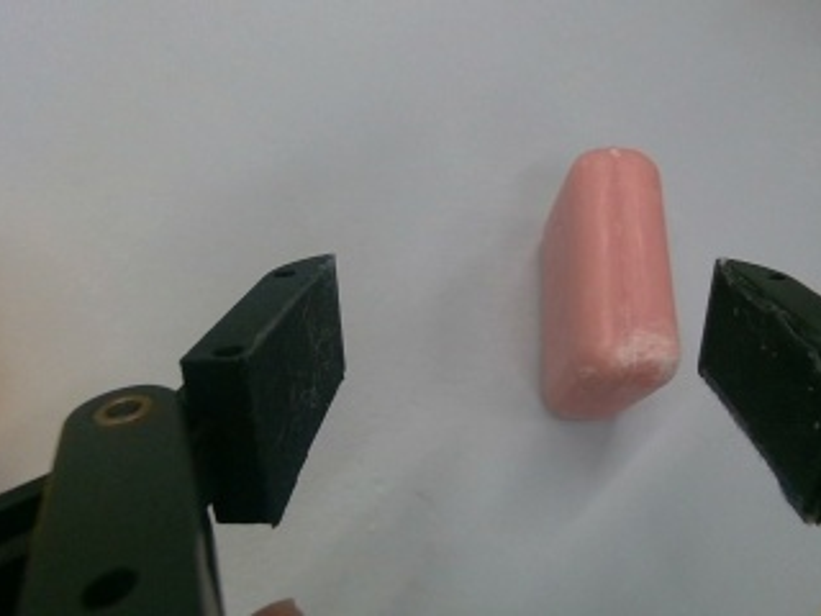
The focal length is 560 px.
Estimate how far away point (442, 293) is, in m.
0.20
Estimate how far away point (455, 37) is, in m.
0.26
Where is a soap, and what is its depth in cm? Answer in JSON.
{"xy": [609, 340], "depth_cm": 14.7}
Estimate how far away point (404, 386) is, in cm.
18.7
